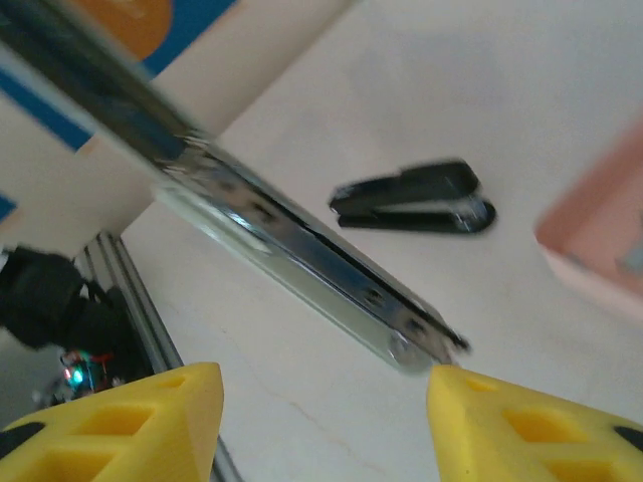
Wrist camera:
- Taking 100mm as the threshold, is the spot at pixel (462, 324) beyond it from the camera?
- yes
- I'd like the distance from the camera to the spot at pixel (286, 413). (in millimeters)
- 312mm
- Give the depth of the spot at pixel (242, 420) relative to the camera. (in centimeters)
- 33.0cm
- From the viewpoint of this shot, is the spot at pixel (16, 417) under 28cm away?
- no
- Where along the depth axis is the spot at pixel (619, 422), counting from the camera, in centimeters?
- 6.5cm
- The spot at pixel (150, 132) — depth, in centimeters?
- 12.6cm
